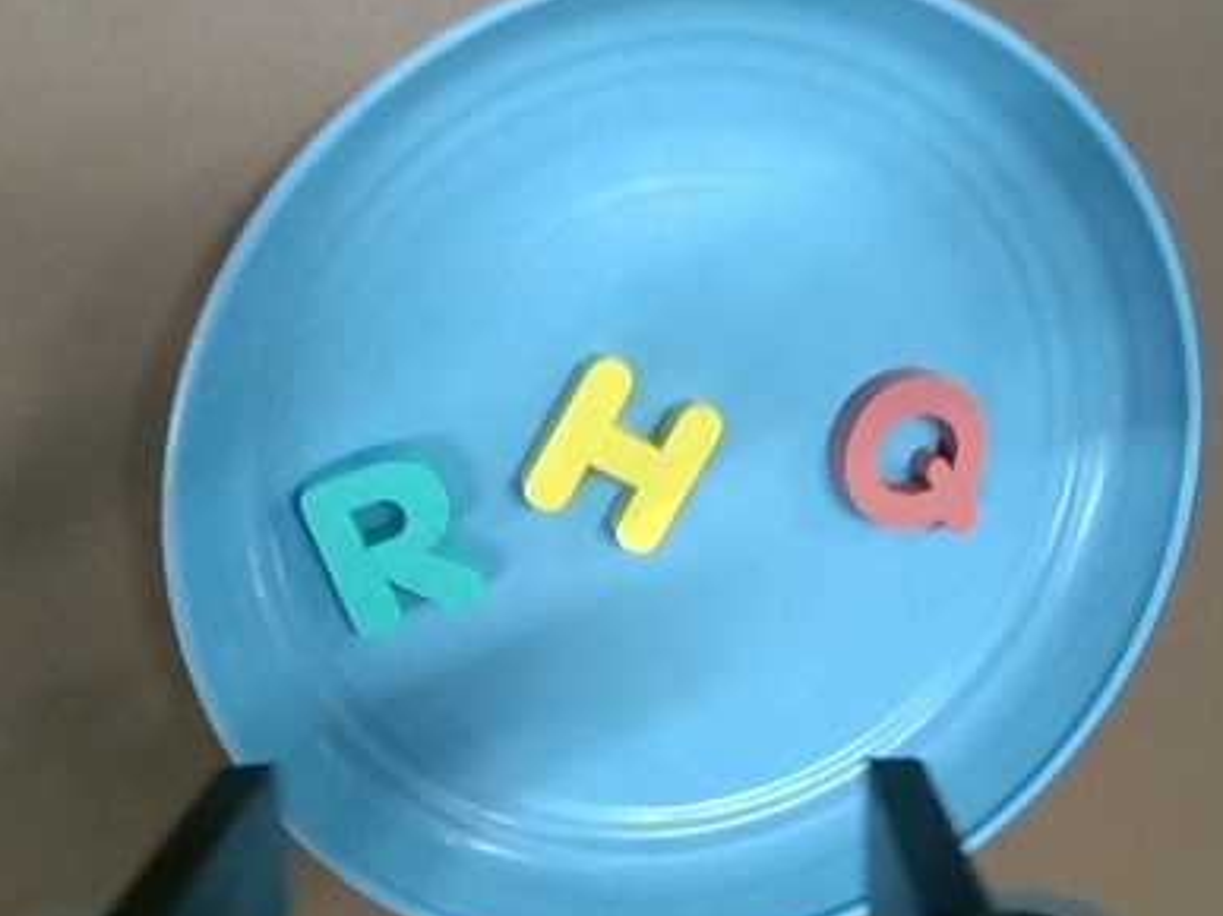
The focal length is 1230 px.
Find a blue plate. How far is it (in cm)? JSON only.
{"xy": [1076, 187], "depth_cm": 23.6}
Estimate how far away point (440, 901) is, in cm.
23.2
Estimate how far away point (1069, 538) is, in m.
0.261
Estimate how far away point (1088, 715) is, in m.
0.255
